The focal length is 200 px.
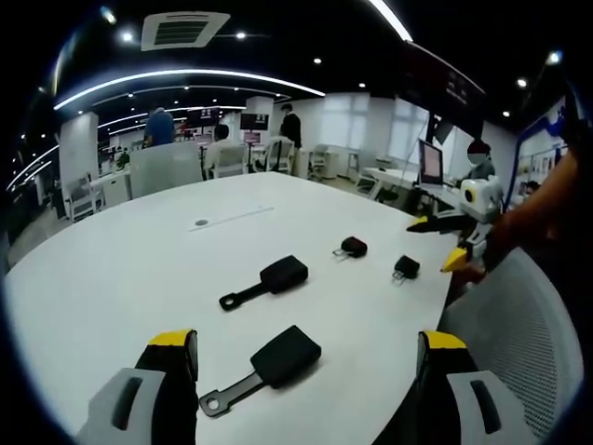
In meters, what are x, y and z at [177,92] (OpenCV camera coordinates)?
(-3.313, -3.652, 3.799)

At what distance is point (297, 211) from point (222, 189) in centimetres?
39.1

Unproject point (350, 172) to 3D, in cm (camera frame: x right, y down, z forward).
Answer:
(129.9, -122.1, 453.8)

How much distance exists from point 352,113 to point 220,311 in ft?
17.766

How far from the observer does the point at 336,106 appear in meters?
4.710

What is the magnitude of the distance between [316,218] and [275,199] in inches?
7.92

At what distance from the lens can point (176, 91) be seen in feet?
12.282

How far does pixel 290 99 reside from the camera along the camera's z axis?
5.729 meters

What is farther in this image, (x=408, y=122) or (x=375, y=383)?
(x=408, y=122)

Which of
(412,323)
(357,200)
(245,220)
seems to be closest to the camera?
(412,323)

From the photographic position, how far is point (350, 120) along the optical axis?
454.7 cm

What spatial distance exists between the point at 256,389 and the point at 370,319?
19.3cm

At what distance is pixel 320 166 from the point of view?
14.700ft

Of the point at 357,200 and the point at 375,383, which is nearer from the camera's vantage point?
the point at 375,383

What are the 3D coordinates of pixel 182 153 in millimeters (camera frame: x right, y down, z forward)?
(-656, -409, 948)

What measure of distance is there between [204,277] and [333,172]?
14.909 ft

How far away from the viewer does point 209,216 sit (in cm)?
54.4

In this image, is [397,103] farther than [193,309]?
Yes

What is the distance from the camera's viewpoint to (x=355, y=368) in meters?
0.186

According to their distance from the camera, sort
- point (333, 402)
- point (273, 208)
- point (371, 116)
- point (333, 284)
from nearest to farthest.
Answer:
point (333, 402) → point (333, 284) → point (273, 208) → point (371, 116)

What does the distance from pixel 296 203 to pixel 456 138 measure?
4.154 m

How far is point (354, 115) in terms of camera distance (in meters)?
4.447

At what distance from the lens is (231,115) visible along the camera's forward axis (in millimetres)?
5424
